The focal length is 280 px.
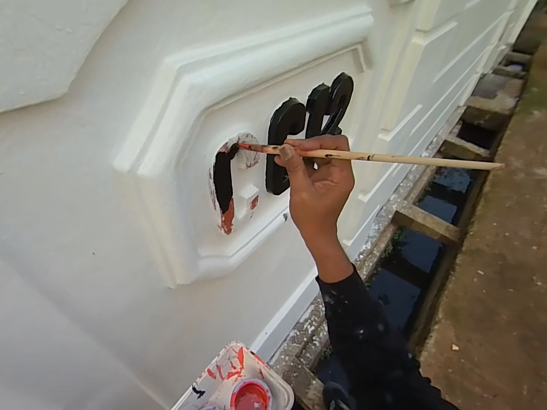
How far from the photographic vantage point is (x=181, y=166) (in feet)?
1.087

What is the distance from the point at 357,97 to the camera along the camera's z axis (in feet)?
2.215

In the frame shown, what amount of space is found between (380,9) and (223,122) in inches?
20.64

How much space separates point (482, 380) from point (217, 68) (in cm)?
149.1

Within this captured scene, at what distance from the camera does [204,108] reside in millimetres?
309

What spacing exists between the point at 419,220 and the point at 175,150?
1962 millimetres

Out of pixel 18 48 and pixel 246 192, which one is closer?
pixel 18 48

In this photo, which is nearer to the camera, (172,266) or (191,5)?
(191,5)

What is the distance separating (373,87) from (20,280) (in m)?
0.854

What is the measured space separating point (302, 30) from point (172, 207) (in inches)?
12.39

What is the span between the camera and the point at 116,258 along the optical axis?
343mm

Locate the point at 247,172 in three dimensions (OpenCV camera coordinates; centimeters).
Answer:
(-4.7, -5.9, 49.5)

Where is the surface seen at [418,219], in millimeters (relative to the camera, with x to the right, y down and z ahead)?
(1004, 101, 1910)

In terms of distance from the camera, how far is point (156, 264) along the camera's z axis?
0.402 m

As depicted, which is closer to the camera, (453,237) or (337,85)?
(337,85)

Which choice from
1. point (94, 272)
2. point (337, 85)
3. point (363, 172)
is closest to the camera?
point (94, 272)

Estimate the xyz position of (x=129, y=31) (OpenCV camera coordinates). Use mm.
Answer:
(-128, -154, 246)

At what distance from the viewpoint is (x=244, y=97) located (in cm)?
36.5

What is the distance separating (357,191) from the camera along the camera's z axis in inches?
44.08

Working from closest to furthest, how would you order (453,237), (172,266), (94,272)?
1. (94,272)
2. (172,266)
3. (453,237)

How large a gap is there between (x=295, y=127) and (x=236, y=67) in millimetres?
189

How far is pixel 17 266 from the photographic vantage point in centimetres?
25.4

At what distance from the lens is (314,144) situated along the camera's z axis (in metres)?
0.315
